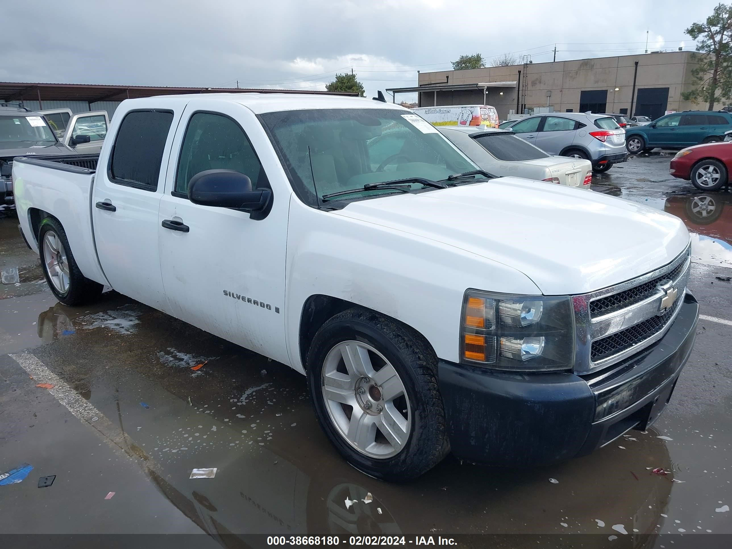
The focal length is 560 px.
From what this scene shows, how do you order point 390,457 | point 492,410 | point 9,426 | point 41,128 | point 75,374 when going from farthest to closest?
point 41,128
point 75,374
point 9,426
point 390,457
point 492,410

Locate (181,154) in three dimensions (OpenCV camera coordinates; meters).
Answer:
(-1.24, -0.81, 3.77)

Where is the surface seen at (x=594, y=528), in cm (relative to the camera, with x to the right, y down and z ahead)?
(104, 116, 257)

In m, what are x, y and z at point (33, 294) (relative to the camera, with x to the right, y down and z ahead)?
(-3.61, 0.22, 6.10)

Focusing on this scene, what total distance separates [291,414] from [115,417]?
3.68 ft

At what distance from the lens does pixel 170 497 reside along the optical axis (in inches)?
110

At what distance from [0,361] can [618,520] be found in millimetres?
4447

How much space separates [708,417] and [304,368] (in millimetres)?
2497

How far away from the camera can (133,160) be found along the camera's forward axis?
4211 millimetres

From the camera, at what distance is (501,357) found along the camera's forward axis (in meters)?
2.29

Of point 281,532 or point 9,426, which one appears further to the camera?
point 9,426

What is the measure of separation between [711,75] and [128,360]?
54496mm

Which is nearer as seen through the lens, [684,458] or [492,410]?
[492,410]

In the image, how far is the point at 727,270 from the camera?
6.56 m

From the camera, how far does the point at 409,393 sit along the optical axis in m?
2.53

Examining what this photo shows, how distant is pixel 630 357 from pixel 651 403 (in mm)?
257

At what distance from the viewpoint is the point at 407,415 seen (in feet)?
8.65

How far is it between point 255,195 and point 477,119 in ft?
45.6

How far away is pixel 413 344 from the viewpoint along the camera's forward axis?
2516 millimetres

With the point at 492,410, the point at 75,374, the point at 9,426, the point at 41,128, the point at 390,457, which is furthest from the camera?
the point at 41,128

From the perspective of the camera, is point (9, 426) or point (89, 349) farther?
point (89, 349)

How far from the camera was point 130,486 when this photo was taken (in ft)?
9.46

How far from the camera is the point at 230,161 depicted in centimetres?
348
